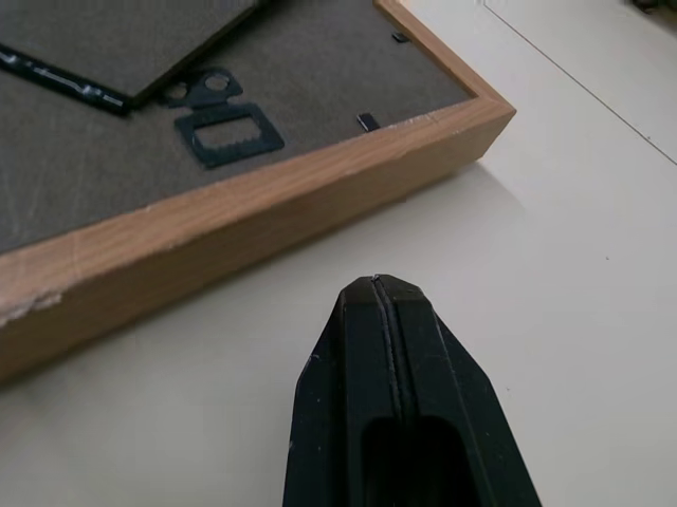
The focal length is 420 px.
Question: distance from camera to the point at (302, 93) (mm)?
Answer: 138

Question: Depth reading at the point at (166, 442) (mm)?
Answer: 95

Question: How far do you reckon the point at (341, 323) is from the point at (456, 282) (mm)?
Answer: 78

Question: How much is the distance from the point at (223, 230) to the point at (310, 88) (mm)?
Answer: 67

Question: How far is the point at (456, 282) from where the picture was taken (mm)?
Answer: 140

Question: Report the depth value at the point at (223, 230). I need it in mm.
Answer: 101

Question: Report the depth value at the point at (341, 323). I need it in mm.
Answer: 72

